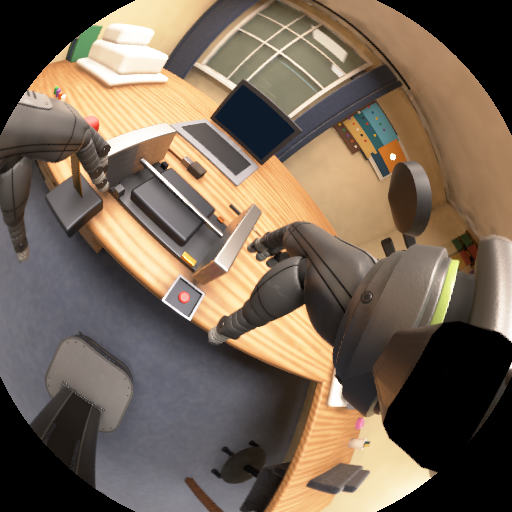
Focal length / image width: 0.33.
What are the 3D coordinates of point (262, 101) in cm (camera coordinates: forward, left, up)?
(61.0, -3.3, 77.9)

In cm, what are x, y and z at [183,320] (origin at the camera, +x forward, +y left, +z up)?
(105.6, 50.5, -44.9)

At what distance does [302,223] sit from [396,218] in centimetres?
55.2

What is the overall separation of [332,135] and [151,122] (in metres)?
2.06

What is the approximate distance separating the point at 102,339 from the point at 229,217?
1.03 metres

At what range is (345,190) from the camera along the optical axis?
2.08 meters

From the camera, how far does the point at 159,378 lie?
0.77m

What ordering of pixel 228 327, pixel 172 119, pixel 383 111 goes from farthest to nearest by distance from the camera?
1. pixel 383 111
2. pixel 172 119
3. pixel 228 327

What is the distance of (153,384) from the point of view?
723 millimetres

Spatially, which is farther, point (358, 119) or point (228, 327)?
point (358, 119)

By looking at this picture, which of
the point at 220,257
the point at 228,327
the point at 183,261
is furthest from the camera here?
the point at 183,261

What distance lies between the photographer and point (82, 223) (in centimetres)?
23.5

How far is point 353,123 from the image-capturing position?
1373 millimetres

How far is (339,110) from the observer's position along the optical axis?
1.22 meters

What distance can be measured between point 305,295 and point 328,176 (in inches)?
97.19

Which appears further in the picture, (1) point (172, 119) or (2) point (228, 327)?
(1) point (172, 119)

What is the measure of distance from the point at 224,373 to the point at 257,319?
4.379 ft

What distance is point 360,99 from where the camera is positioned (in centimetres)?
102.6

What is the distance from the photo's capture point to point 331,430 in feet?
1.67

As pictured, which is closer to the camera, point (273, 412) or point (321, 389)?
point (321, 389)

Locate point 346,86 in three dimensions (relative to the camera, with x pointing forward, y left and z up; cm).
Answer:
(97.2, -96.1, 180.0)

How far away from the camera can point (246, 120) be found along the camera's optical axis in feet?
2.32

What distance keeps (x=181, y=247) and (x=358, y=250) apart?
1.344ft
